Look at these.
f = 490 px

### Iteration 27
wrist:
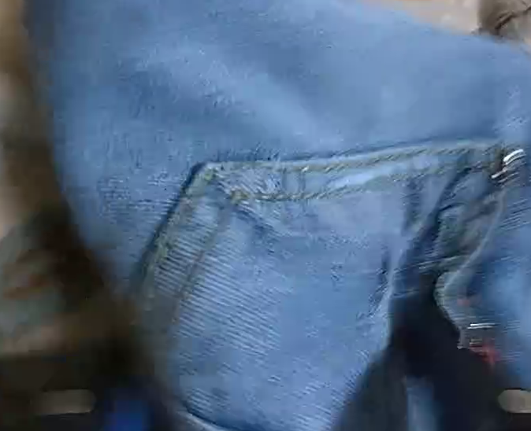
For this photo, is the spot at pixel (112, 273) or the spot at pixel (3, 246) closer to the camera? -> The spot at pixel (112, 273).

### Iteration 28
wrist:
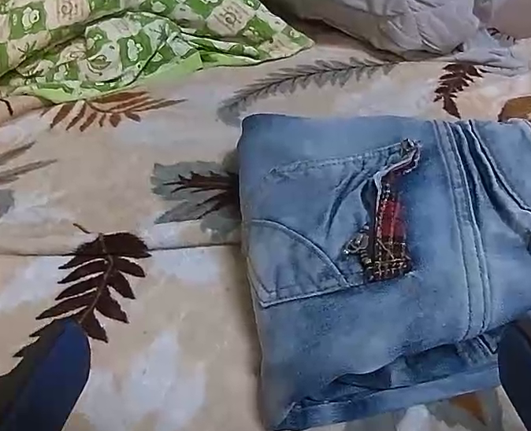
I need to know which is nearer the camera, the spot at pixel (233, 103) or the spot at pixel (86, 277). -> It looks like the spot at pixel (86, 277) is nearer.
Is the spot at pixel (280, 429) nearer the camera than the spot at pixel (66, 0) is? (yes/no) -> yes
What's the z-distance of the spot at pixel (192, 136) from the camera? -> I'd estimate 44.6 cm.
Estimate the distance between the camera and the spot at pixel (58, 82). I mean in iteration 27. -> The spot at pixel (58, 82) sits about 9.1 cm away.
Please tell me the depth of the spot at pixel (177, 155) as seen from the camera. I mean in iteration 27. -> Roughly 9.0 cm.
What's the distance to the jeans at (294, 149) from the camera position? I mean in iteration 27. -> Depth: 9.6 cm.
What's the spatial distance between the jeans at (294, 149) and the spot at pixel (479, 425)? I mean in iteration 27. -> It's about 6.4 cm.
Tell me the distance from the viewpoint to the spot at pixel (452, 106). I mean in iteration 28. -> Roughly 48.3 cm from the viewpoint.
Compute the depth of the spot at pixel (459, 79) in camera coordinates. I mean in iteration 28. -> 52.3 cm from the camera.
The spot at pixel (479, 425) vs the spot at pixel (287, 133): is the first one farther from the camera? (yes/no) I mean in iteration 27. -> no
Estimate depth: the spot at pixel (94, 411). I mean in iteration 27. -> 7.7 cm.
